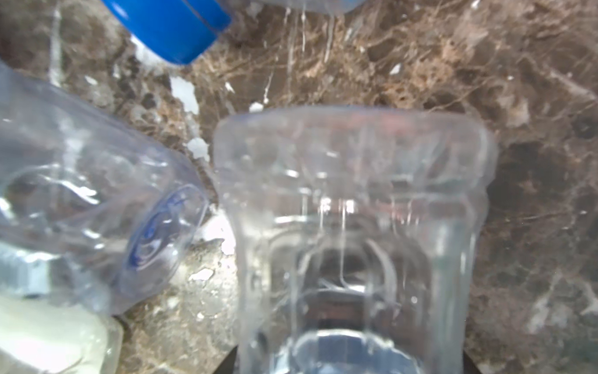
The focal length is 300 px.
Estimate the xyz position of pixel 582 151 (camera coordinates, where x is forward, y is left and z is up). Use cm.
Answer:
(10.3, -11.3, 1.3)

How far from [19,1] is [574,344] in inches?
10.12

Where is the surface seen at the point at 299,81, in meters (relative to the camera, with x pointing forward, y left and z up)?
(0.117, -0.001, 0.038)

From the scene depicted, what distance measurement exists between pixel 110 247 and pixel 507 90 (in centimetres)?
14.0

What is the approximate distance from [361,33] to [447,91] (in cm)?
3.9

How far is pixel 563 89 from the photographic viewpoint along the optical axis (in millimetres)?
102

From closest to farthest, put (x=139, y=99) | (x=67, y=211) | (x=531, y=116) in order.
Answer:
(x=67, y=211), (x=531, y=116), (x=139, y=99)

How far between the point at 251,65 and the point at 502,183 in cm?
10.9

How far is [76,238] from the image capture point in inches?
3.15

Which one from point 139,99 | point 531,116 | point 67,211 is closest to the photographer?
point 67,211

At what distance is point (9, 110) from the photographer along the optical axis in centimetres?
9.0

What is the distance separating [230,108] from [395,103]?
0.065m

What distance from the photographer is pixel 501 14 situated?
0.103 metres

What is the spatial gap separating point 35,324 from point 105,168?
5.2 centimetres

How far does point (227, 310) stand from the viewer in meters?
0.130

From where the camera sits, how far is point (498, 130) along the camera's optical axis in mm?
107

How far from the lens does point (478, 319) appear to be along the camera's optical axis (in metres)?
0.115

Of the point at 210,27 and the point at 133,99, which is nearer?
the point at 210,27

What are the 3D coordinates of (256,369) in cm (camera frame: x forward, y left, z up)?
(9.6, 1.3, -5.4)

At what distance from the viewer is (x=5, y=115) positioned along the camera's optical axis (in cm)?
8.9

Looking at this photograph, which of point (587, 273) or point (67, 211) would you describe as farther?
point (587, 273)

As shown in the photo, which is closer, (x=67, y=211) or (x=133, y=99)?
(x=67, y=211)

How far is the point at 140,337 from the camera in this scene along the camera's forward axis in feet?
0.449
